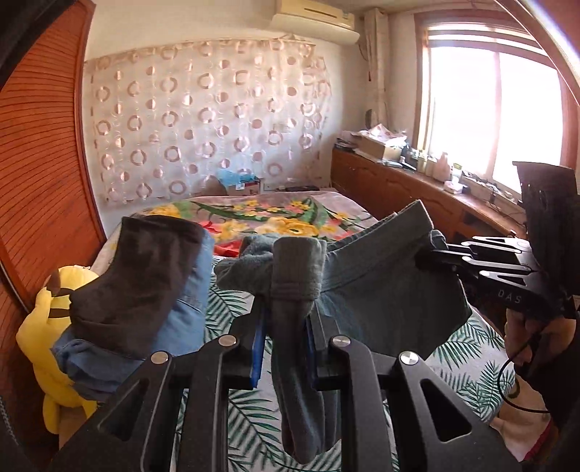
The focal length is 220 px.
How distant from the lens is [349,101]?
6.314 ft

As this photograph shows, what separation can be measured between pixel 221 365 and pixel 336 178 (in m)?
2.35

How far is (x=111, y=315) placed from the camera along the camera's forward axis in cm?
17.4

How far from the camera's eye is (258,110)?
172.4cm

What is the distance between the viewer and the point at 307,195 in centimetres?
151.0

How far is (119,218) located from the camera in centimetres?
170.6

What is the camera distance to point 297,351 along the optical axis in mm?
98

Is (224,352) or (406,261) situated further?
(406,261)

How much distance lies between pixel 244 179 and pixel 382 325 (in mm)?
1925

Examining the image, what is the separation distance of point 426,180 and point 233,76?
1753 millimetres

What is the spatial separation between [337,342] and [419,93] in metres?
2.20

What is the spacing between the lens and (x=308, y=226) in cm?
114.8

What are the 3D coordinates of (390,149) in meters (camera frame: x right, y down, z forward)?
(0.885, -0.791, 1.603)

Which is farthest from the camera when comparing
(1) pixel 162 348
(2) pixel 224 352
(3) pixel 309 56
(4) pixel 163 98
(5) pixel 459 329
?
(3) pixel 309 56

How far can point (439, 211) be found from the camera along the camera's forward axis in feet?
3.99

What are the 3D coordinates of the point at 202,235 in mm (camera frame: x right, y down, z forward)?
(-124, -13, 321)

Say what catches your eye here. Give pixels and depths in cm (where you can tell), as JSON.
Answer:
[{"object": "yellow plush toy", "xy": [47, 327]}, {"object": "floral blanket", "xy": [276, 218], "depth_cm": 121.7}, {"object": "bed", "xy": [464, 349], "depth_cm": 25.9}, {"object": "pants", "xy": [363, 291], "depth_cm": 15.2}]

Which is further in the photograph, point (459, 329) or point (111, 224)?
point (111, 224)
